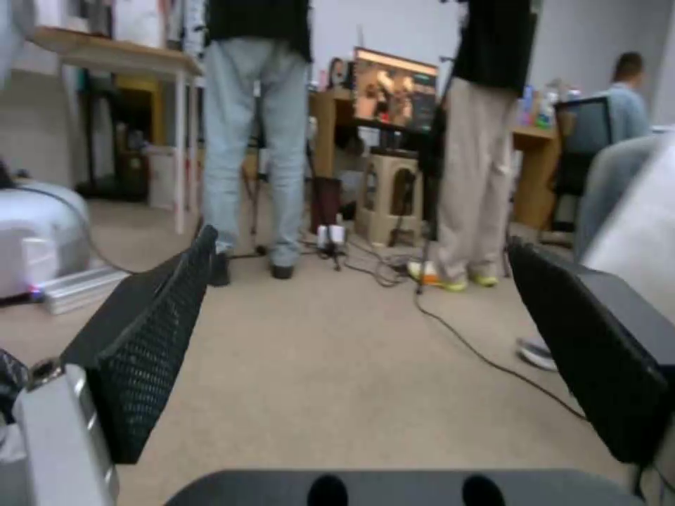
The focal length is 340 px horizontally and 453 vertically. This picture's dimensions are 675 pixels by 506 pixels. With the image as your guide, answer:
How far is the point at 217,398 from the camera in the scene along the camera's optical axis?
0.79 meters

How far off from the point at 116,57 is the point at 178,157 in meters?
0.45

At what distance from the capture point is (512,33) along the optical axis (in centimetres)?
128.2

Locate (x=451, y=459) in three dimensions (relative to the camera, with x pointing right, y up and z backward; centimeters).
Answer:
(23.9, -32.3, -71.2)

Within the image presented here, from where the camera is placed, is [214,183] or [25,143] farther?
[25,143]

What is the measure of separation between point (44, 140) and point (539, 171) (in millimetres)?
3848

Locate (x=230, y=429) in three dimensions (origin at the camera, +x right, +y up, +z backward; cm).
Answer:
(-22.5, -27.6, -71.4)

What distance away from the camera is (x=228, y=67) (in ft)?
3.94

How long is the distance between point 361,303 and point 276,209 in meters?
0.45

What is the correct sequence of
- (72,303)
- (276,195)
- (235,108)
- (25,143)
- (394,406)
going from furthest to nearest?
(25,143) > (276,195) > (235,108) > (72,303) > (394,406)

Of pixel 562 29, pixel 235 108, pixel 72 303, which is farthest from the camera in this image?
pixel 562 29

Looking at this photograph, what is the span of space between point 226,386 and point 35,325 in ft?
1.97

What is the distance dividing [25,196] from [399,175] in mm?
1647

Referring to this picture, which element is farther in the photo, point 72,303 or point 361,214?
point 361,214

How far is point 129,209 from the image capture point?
2.13 meters

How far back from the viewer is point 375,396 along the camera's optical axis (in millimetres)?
861

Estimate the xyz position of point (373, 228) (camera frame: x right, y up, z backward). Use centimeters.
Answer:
(21.1, 11.4, -201.6)

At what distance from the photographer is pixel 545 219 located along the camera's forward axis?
3160mm

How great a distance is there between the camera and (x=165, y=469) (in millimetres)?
617

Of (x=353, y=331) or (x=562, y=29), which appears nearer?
(x=353, y=331)

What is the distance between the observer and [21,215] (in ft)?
3.32

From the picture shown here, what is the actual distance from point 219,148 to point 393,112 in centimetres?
119.7

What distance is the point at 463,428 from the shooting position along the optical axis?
79.5cm
